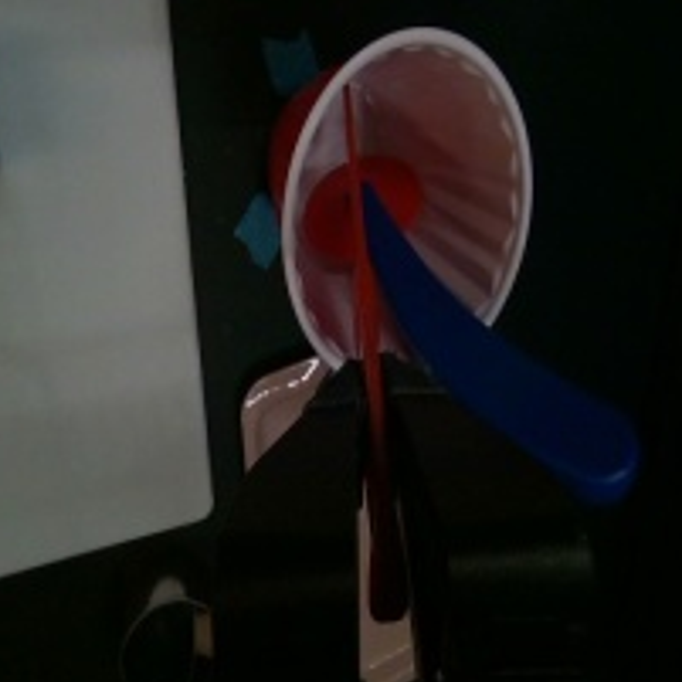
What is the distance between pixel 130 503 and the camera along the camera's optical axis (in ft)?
1.018

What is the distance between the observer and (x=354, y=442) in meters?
0.097

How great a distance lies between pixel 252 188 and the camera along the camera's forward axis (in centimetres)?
28.2

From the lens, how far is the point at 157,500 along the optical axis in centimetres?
31.6

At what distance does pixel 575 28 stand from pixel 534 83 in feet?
0.117

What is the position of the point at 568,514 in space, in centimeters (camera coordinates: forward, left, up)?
(7.5, -3.2, -1.8)

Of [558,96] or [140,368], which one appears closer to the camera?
[140,368]

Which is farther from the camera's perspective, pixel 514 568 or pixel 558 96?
pixel 558 96

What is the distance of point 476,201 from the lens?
247 mm

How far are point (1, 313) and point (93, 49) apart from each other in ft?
0.345

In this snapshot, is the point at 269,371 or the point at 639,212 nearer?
the point at 269,371

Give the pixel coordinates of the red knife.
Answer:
(371,313)

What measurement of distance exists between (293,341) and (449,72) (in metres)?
0.150

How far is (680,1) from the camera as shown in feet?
1.125

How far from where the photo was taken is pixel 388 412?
0.112m

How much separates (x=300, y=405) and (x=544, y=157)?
198 mm

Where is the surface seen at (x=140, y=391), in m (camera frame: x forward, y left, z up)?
(0.293, 0.110, -0.021)

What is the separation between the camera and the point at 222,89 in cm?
26.3
